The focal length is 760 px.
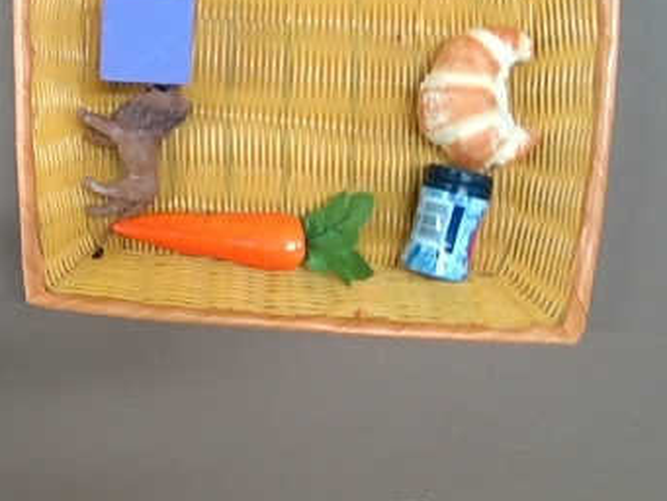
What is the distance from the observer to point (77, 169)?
1.760 ft

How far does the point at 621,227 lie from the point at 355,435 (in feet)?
0.849

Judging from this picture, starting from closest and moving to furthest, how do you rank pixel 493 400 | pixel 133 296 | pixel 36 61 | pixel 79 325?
pixel 36 61, pixel 133 296, pixel 79 325, pixel 493 400

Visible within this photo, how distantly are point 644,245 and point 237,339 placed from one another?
319mm

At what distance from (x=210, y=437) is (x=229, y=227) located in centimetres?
17.6

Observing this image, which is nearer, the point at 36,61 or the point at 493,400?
the point at 36,61

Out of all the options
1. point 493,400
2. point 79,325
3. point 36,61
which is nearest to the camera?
point 36,61

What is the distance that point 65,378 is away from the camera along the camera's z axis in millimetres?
581

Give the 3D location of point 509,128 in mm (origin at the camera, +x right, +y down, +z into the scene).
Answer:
(120, -85, 547)

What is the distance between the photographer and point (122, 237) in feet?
1.832

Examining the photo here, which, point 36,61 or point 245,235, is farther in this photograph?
point 245,235

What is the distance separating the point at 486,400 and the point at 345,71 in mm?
280

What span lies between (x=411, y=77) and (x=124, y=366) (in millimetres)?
312

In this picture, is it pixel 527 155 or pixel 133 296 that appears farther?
pixel 527 155

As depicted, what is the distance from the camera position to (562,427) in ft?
2.076

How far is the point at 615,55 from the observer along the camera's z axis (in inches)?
20.52

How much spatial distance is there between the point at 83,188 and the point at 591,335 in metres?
0.407

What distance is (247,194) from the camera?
22.44 inches

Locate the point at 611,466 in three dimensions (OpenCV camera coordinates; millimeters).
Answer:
(219, 173, 643)

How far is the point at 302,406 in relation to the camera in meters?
0.606

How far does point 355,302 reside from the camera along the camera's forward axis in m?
0.553

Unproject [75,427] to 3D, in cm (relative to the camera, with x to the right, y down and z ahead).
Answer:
(-20.8, 14.3, 58.8)

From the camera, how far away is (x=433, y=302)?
564 millimetres
